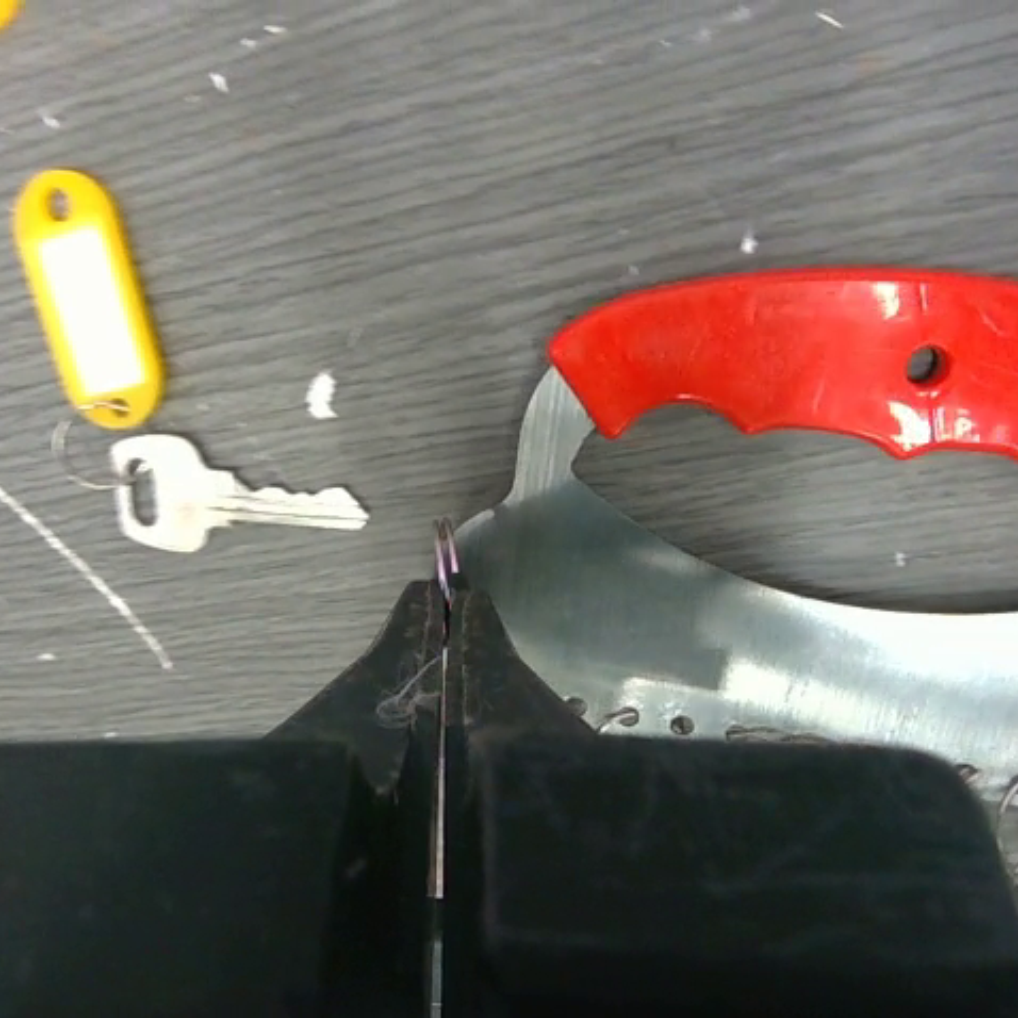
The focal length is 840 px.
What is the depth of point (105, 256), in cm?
15.5
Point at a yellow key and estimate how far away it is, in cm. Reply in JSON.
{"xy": [64, 224], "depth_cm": 15.5}
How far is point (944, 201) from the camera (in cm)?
12.8
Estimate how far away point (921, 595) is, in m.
0.146
